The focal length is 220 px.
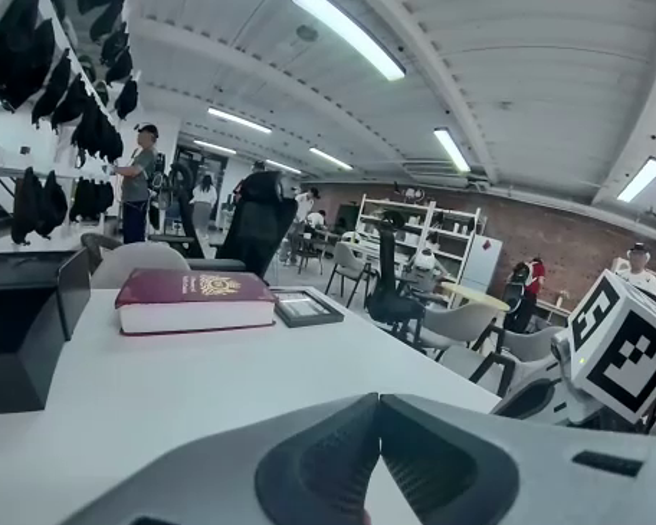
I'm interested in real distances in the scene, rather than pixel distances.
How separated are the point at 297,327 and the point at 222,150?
19.703 feet

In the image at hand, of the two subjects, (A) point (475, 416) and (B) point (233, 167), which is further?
(B) point (233, 167)

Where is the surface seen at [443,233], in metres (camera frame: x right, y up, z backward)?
(2.209, 0.608, -3.820)

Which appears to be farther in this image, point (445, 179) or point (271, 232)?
point (445, 179)

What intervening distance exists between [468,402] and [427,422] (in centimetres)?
23.4

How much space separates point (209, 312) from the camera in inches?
11.05

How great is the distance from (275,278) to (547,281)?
14.820 feet

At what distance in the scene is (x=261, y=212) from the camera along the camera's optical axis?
3.589 feet

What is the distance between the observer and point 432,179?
165.65 inches

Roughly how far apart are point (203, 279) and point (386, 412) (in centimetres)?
35.2

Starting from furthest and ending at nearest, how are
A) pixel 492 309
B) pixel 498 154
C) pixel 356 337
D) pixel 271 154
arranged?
pixel 271 154 → pixel 498 154 → pixel 492 309 → pixel 356 337

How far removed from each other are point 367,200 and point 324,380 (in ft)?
16.783

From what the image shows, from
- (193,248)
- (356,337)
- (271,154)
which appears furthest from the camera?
(271,154)

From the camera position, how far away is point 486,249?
124.69 inches

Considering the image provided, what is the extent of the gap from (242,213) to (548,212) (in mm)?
4663

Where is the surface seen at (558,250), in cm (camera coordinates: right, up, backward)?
(393.7, 34.0, -249.1)

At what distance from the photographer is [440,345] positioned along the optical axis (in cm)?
106.3

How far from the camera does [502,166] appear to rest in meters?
2.927

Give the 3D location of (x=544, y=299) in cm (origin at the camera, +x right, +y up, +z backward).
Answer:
(371.6, -56.1, -258.1)

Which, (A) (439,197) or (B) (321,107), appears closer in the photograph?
(B) (321,107)

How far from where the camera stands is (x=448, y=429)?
0.175 feet

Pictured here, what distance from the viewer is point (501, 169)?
3038mm

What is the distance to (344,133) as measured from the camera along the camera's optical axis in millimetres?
3935
